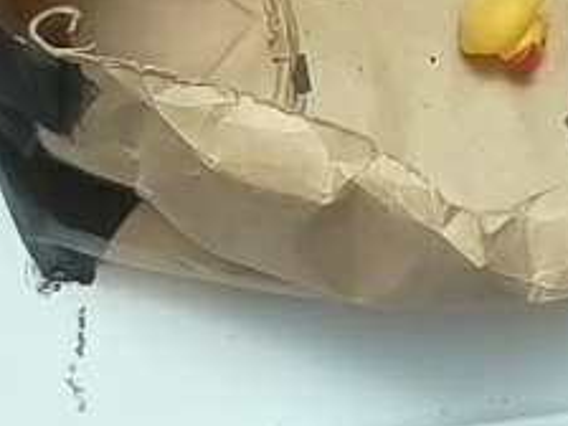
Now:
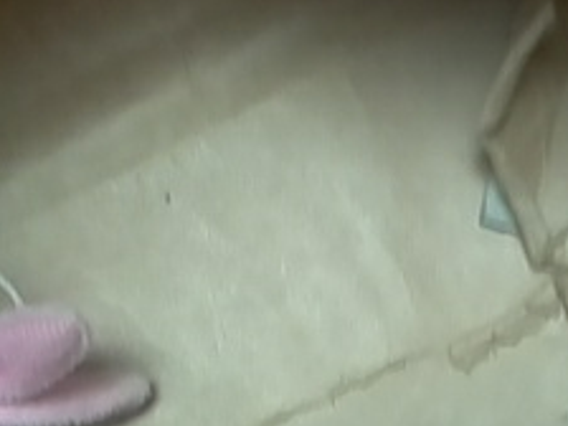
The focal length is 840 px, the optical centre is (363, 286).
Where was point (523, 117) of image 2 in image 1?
out of view
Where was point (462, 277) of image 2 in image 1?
out of view
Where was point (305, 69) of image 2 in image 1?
out of view
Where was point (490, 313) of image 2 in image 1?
out of view
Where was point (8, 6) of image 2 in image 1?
out of view
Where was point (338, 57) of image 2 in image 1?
out of view
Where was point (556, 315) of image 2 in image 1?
out of view
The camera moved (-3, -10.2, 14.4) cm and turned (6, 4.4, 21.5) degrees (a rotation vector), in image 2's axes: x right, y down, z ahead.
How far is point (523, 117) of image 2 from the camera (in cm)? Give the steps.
Match in image 1: out of view, so can't triangulate
Depth ≈ 17.5 cm
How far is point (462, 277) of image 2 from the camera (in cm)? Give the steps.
Match in image 1: out of view, so can't triangulate
Depth ≈ 17.1 cm
